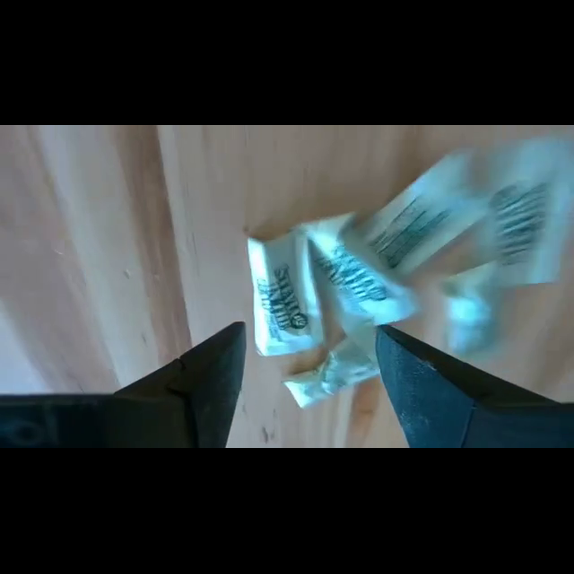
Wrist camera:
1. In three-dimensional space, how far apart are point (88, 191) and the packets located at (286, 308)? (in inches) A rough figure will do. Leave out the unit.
4
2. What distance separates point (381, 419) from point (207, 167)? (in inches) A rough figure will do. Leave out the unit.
7
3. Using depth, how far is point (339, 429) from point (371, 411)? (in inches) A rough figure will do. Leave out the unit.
1
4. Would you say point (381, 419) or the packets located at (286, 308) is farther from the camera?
point (381, 419)
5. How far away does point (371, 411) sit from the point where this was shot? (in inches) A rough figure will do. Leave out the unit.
7
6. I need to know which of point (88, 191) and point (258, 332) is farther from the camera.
point (258, 332)
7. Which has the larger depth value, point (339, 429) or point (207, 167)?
point (339, 429)
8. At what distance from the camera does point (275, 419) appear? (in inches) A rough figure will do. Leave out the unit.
7
